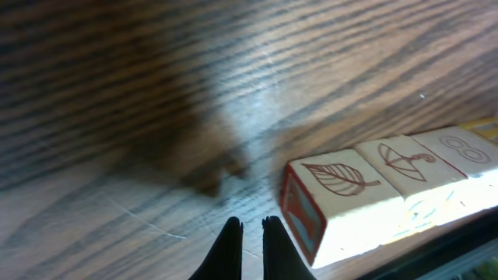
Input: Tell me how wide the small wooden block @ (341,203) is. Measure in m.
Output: 0.042 m
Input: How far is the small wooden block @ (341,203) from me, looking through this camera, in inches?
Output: 3.3 in
